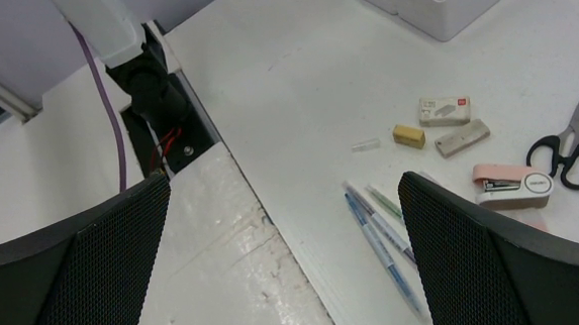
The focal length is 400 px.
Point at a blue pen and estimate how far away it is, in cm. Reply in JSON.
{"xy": [387, 262], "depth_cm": 37.9}
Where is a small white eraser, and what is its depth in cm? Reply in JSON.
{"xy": [444, 111], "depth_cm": 44.0}
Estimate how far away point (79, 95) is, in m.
0.747
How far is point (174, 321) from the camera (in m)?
0.426
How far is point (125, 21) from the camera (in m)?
0.464
